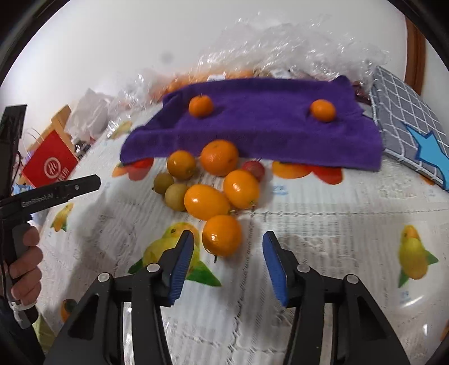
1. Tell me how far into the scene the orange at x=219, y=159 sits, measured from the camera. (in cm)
17.3 cm, roughly.
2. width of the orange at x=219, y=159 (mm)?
About 40 mm across.
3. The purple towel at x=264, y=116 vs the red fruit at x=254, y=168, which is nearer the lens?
The red fruit, by the look of it.
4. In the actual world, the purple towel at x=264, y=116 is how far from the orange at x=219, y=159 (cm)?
Close to 13.3 cm.
